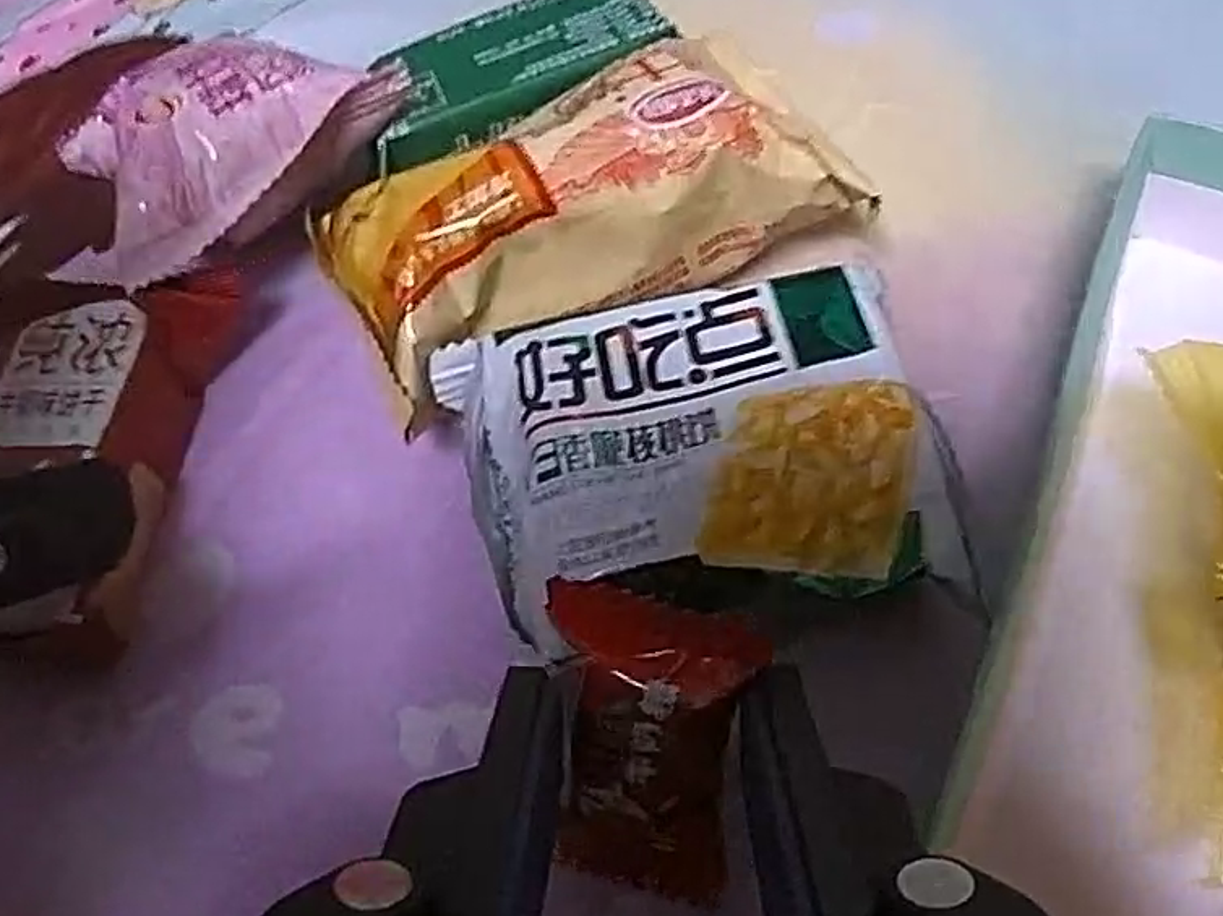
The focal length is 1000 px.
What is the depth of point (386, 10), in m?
0.261
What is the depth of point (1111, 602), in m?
0.139
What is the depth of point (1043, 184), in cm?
19.6
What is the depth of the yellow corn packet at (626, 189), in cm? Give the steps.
Physical size ≈ 8.2 cm
Edges: (361, 309), (792, 115)
Size in pixels = √((792 − 361)² + (309 − 115)²) = 473 px
Depth = focal length × physical size / size in pixels = 1000 × 8.2 / 473 = 17.3 cm
